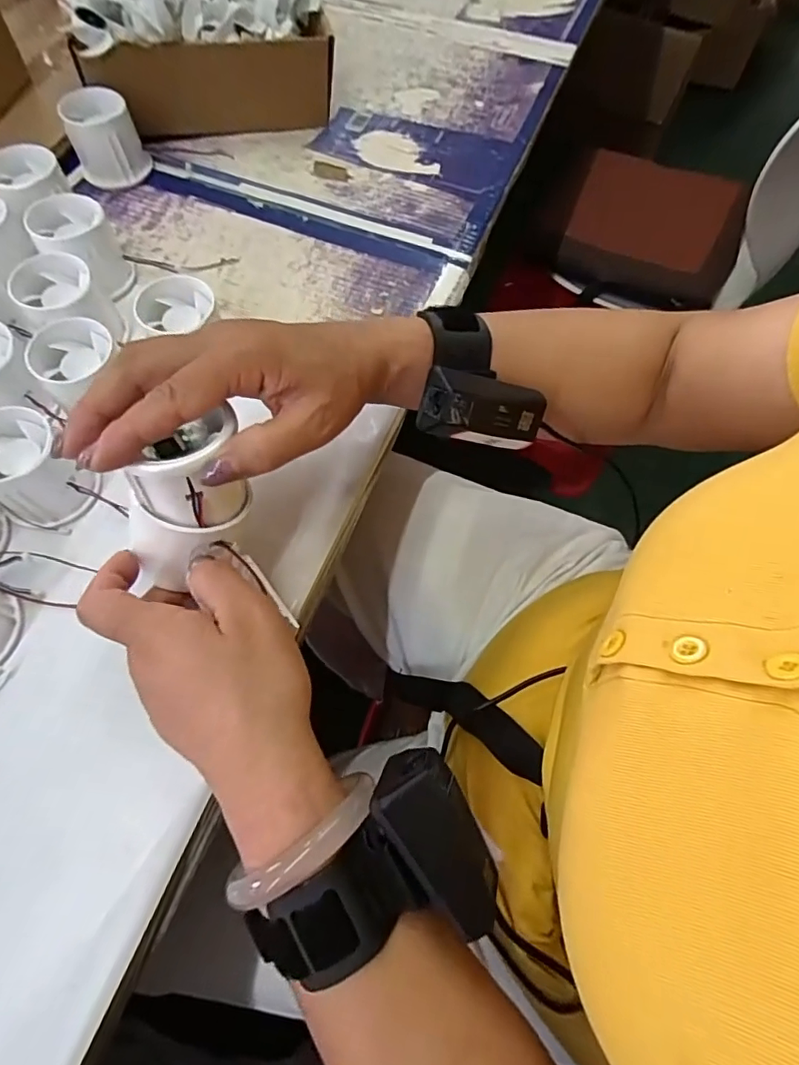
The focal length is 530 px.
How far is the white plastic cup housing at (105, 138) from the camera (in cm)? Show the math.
Endpoints: (84, 87), (126, 188)
Real size ~ 9.2 cm
Size in the image = sqrt((126 - 84)**2 + (188 - 87)**2) = 109 px
Distance = focal length * real size / size in the image = 530 * 9.2 / 109 = 44.7 cm
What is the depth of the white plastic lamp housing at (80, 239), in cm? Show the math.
Endpoints: (27, 208), (135, 279)
Real size ~ 9.4 cm
Size in the image = sqrt((135 - 27)**2 + (279 - 208)**2) = 129 px
Distance = focal length * real size / size in the image = 530 * 9.4 / 129 = 38.6 cm
